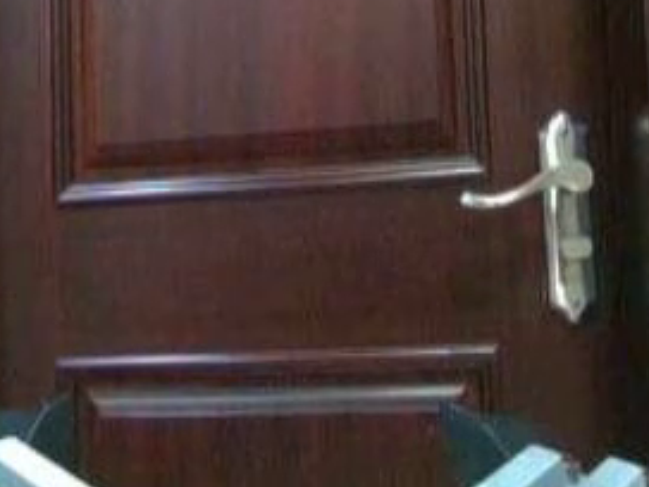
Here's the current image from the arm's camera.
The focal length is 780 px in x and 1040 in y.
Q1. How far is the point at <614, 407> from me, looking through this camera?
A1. 774 millimeters

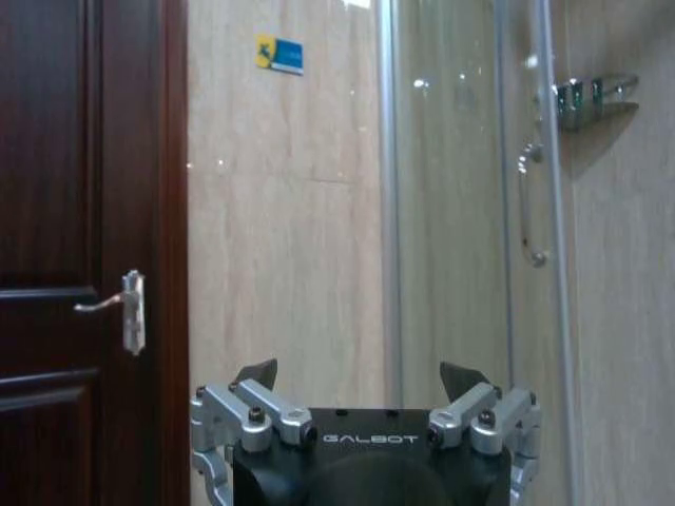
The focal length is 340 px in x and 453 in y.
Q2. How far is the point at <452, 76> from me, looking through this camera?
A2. 775 millimeters

